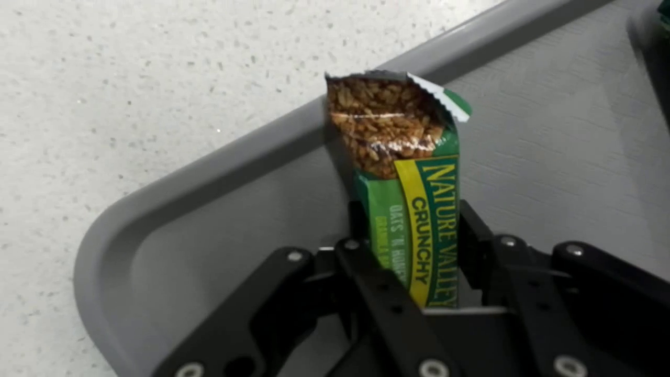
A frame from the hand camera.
Query: What's the depth to the green Nature Valley bar in millimetres? Leave out the unit.
Result: 140
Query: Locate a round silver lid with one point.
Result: No round silver lid in this image.
